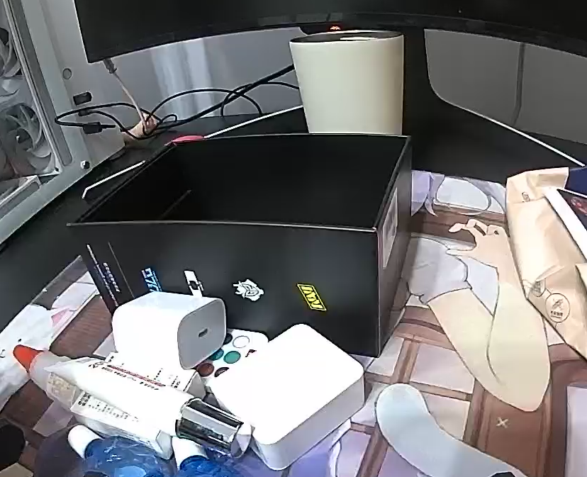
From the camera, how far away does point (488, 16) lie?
0.948 ft

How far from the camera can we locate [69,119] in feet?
1.61

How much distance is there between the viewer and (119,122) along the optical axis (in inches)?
21.06

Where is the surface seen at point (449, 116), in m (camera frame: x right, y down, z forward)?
(0.179, -0.153, 0.481)

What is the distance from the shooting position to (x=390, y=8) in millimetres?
320

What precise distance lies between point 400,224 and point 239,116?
455 millimetres

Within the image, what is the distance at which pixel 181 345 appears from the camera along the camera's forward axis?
0.19m

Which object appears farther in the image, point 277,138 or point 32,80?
point 32,80

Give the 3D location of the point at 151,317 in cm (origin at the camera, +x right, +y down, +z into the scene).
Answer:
(-6.6, 3.4, 19.3)

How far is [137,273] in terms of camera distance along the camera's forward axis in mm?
232

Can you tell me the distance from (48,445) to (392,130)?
311 millimetres

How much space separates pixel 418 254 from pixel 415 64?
298 mm

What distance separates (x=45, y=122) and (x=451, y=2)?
461mm

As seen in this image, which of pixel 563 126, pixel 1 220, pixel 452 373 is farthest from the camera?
pixel 563 126

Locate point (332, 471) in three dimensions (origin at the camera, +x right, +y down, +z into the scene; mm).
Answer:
(16, 94, 158)

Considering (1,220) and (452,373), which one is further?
(1,220)

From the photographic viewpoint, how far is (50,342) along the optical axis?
0.26 m

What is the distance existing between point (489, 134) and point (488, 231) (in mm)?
203

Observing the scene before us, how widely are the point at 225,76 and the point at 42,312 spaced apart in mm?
499

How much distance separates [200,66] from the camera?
0.68 m

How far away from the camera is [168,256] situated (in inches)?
8.55

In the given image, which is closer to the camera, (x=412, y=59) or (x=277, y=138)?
(x=277, y=138)

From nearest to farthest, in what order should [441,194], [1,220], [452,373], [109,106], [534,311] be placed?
[452,373], [534,311], [441,194], [1,220], [109,106]
